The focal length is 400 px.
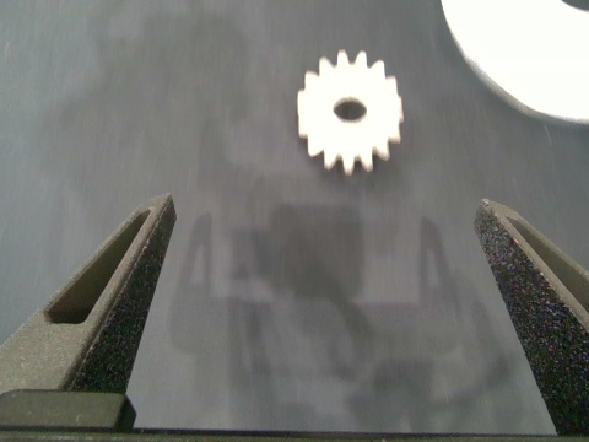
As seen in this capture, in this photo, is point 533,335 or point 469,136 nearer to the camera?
point 533,335

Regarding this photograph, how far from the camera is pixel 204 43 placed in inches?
7.22

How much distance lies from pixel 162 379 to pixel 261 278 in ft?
0.215

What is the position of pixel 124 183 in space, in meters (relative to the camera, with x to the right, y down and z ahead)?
(-0.078, -0.017, 0.181)

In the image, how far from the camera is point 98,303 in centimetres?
8.1

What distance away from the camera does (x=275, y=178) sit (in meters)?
0.185

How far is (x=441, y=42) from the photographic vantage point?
189 millimetres

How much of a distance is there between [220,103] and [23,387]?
0.144 meters

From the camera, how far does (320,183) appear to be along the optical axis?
18.6 centimetres

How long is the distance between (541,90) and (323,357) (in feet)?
0.527

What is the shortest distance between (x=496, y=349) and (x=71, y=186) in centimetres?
21.3

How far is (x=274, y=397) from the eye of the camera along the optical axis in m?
0.185

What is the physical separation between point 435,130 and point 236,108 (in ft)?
0.309

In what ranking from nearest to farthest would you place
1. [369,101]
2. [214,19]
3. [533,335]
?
1. [533,335]
2. [369,101]
3. [214,19]

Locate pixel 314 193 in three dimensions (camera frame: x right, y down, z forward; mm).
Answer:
(9, -13, 186)

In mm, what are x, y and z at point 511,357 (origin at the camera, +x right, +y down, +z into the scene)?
(104, 66, 191)

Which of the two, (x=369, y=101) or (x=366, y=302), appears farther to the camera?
(x=366, y=302)

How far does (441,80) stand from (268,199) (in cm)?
10.0

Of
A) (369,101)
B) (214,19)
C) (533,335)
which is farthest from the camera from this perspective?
(214,19)

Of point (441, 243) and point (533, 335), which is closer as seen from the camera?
point (533, 335)

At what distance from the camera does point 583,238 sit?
19.3 cm

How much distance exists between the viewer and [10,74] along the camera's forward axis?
179 millimetres

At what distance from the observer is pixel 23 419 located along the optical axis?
0.060 meters
